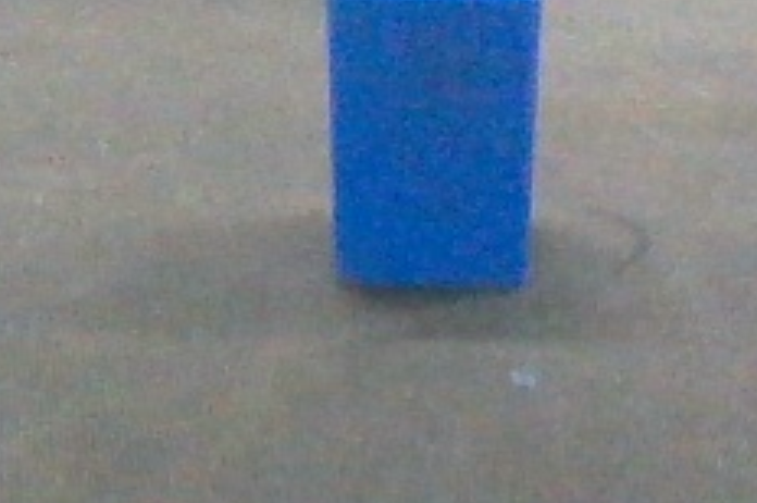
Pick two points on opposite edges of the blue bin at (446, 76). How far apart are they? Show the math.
Physical span ≈ 4.6 cm
Endpoints: (331, 76), (536, 76)
Apparent span = 536 − 331 = 205 px
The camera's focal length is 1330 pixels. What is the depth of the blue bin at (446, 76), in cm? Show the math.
Depth = focal length × physical span ÷ apparent span = 1330 × 4.6 ÷ 205 = 29.8 cm
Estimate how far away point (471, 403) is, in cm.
27.1
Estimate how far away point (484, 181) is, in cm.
30.9
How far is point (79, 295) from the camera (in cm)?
30.9
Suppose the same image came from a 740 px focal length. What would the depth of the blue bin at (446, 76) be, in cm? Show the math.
Depth = focal length × physical span ÷ apparent span = 740 × 4.6 ÷ 205 = 16.6 cm
